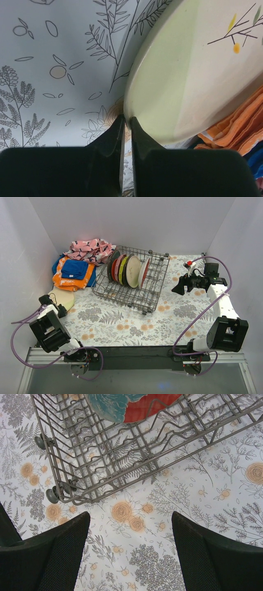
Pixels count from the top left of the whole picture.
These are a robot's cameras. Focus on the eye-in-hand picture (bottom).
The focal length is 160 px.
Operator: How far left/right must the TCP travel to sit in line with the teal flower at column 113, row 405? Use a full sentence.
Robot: The side-to-side move that centers the gripper on the teal flower at column 113, row 405 is 3.4 centimeters left.
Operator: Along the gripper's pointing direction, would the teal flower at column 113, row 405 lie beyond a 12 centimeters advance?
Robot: yes
